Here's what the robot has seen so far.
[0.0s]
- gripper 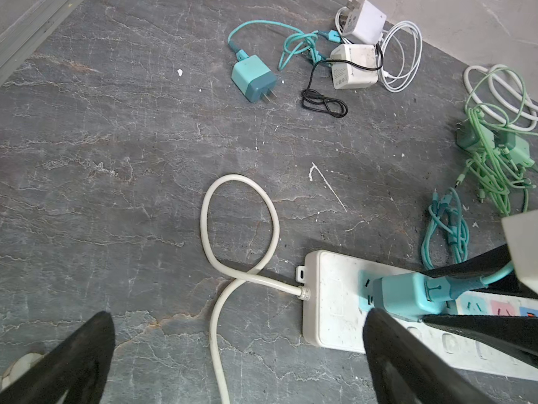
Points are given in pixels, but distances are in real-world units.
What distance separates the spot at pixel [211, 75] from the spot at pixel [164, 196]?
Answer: 16.8 centimeters
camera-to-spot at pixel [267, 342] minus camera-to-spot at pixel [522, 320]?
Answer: 7.2 centimeters
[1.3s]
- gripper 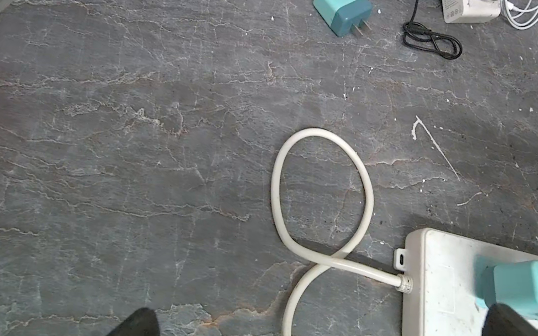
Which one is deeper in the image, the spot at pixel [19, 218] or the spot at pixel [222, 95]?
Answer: the spot at pixel [222, 95]
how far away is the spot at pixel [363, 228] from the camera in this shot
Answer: 26.1 centimeters
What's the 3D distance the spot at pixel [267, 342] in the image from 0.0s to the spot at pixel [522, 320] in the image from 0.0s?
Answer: 17.9 centimeters
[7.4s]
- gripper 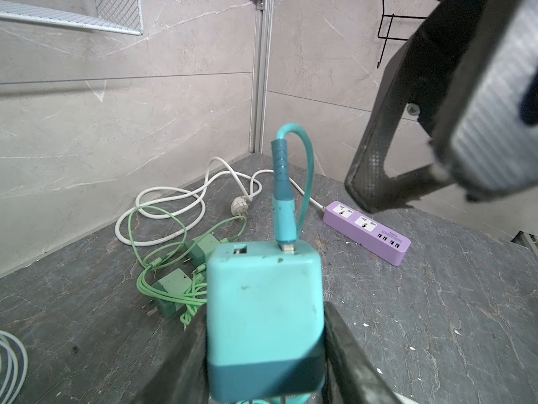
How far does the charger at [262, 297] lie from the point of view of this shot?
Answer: 7.8 centimeters
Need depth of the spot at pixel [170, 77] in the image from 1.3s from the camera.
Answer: 28.4 centimeters
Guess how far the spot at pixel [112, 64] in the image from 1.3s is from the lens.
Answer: 28.1 centimeters
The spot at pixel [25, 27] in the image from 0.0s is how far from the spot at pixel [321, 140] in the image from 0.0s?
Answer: 41.7 centimeters
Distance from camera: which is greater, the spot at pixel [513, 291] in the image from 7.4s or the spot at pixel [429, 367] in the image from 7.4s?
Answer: the spot at pixel [513, 291] in the image from 7.4s
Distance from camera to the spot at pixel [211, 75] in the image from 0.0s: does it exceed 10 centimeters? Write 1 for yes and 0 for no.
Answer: 1
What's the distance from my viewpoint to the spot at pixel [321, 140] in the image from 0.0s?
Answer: 35.2 centimeters
